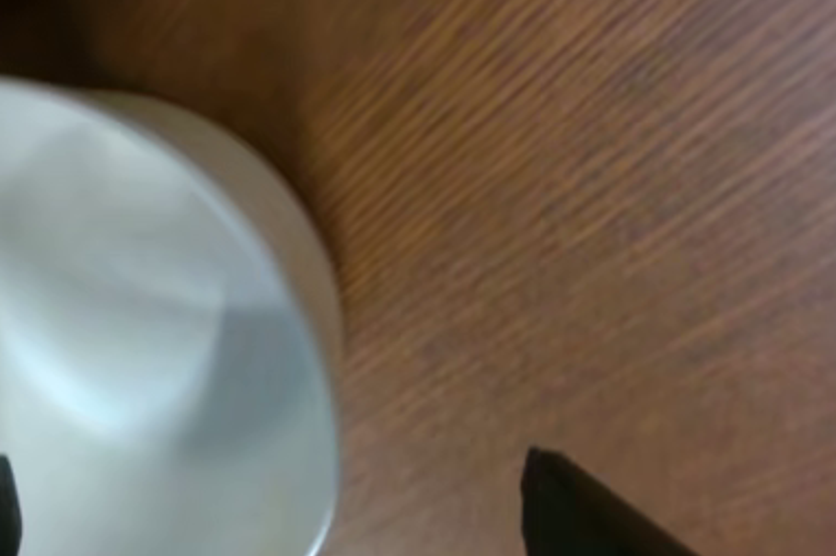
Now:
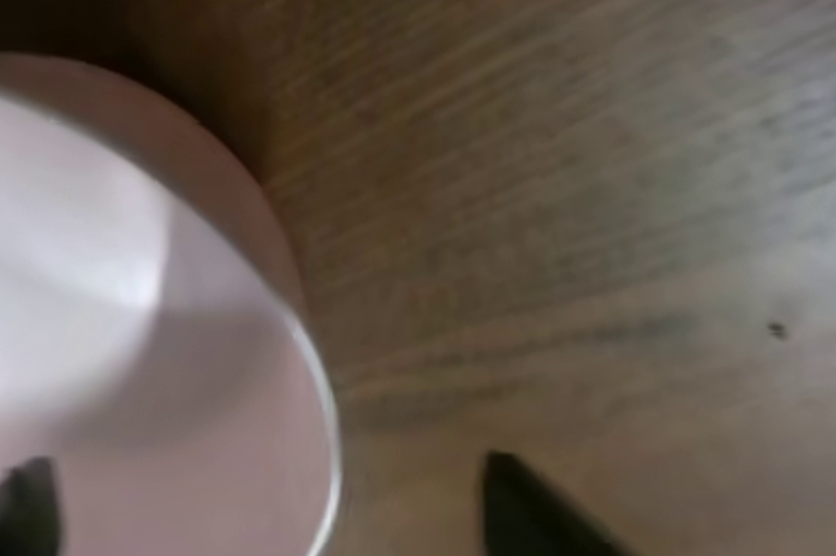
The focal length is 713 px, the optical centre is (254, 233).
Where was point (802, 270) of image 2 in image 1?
out of view
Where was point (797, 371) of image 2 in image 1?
out of view
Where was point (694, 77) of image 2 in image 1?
out of view
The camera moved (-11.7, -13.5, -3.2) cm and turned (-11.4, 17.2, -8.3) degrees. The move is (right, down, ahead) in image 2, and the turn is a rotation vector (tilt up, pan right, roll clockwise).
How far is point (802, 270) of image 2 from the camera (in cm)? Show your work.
In image 1: out of view, so can't triangulate
Estimated depth ≈ 12.4 cm
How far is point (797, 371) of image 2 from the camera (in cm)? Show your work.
In image 1: out of view, so can't triangulate
Estimated depth ≈ 13.4 cm
